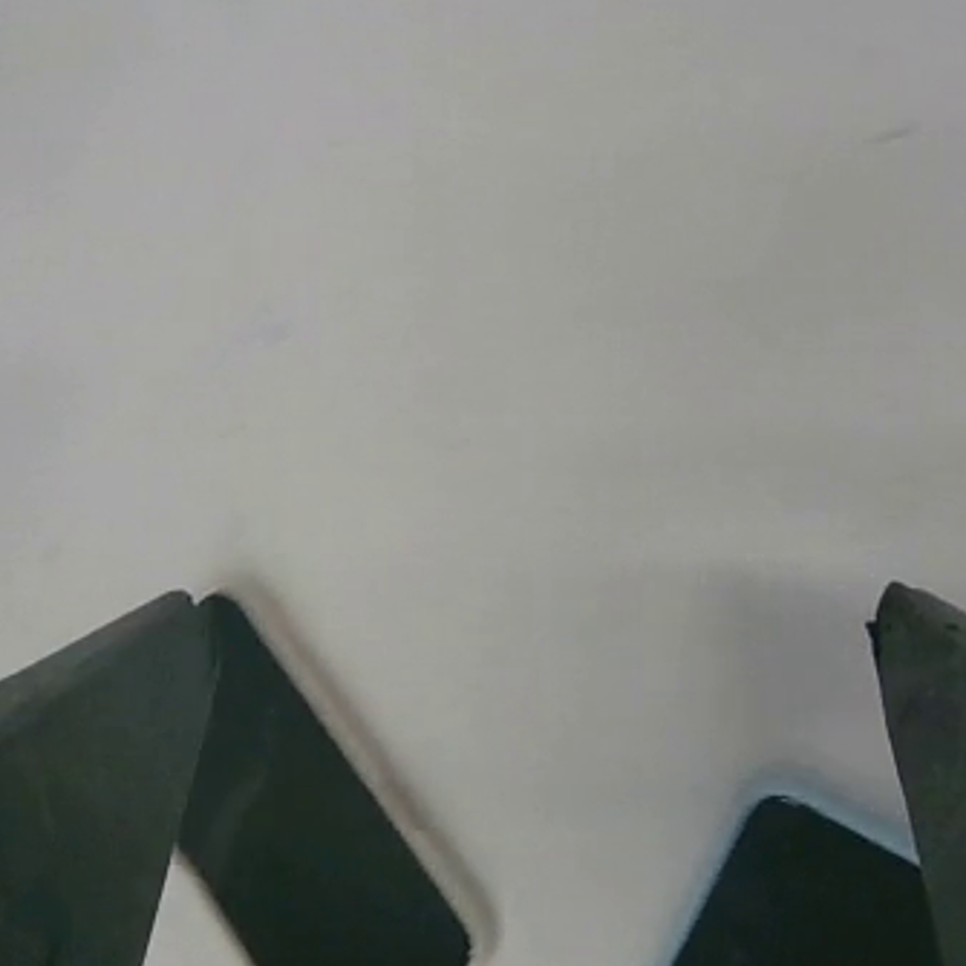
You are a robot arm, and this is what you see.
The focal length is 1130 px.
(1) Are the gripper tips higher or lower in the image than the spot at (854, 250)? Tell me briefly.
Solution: In the image, the gripper tips appear lower than the spot at (854, 250).
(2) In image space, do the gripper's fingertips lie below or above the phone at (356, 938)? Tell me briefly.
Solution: In the image, the gripper's fingertips are above the phone at (356, 938).
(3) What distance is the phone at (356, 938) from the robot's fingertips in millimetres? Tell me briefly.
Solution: I estimate 233 millimeters.
